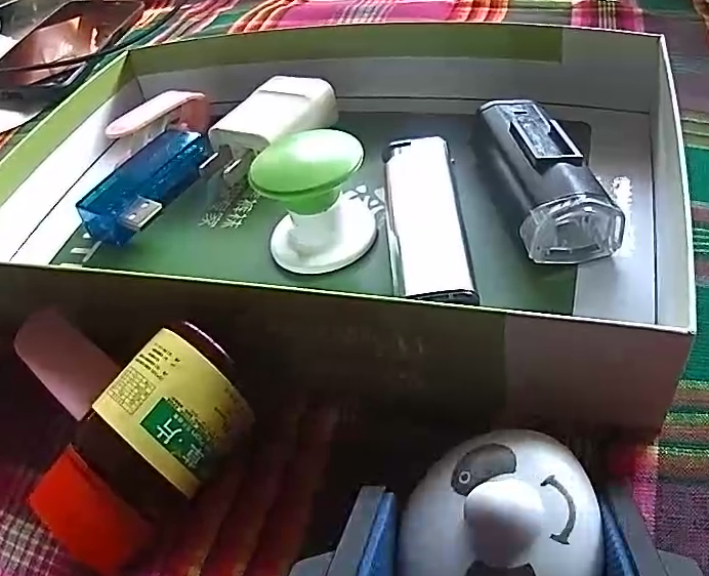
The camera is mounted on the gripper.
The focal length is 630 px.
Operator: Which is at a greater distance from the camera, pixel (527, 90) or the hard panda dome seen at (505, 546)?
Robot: pixel (527, 90)
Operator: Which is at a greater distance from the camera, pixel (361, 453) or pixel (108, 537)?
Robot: pixel (361, 453)
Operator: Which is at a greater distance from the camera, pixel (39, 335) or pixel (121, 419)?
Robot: pixel (39, 335)
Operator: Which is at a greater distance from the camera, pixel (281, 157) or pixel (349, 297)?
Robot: pixel (281, 157)
